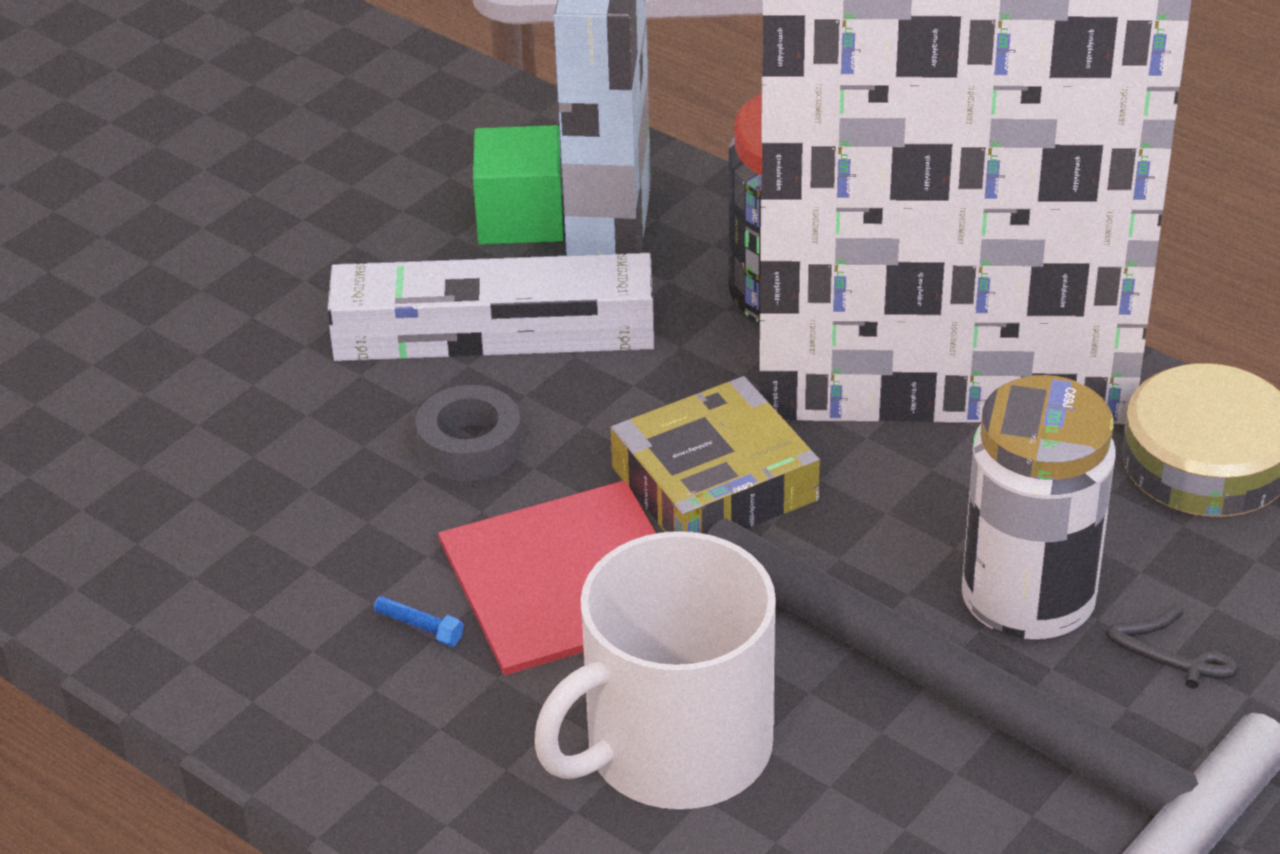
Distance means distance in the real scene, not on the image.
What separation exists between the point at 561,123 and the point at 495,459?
0.191 m

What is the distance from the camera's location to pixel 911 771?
1.182 m

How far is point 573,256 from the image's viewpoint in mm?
1415

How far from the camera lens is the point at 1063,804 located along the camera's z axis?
45.88 inches

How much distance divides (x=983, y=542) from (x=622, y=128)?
32.5 cm

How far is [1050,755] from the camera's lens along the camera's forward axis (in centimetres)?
117.4

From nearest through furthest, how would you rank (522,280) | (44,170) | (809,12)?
(809,12)
(522,280)
(44,170)

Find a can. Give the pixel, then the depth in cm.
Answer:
[1205,440], 129.2 cm

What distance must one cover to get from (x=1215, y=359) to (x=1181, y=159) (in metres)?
0.354

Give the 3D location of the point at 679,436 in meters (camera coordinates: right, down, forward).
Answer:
(0.020, 0.005, 1.312)

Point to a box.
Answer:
[715,460]

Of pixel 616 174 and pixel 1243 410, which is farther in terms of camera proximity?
pixel 616 174

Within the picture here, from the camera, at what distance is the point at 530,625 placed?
1250 mm

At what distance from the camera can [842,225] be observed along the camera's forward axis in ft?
4.191

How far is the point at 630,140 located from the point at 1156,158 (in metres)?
0.295

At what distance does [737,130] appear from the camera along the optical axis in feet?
4.480

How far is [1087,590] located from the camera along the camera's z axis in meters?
1.226

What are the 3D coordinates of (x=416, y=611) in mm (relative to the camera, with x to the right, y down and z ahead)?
(-107, 89, 1252)

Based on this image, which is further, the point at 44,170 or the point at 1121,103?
the point at 44,170
